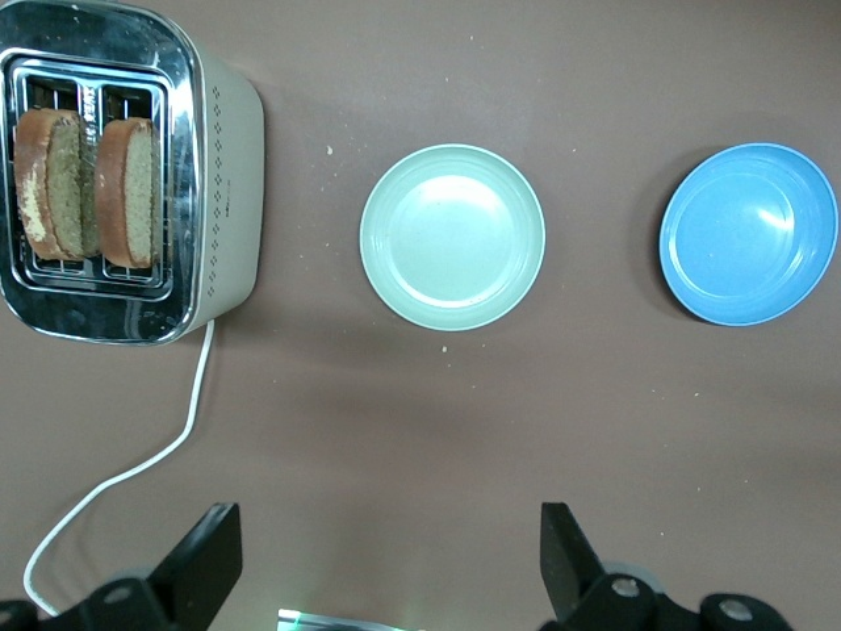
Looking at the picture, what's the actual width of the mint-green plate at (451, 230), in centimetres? Maybe 19.8 centimetres.
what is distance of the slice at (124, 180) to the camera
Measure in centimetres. Roughly 33.3 centimetres from the viewpoint.
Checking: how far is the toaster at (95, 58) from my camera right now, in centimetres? It's roughly 35.2 centimetres from the lens.
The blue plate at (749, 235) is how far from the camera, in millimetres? Depth: 569 millimetres.
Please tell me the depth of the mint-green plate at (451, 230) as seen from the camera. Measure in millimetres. About 560 millimetres.
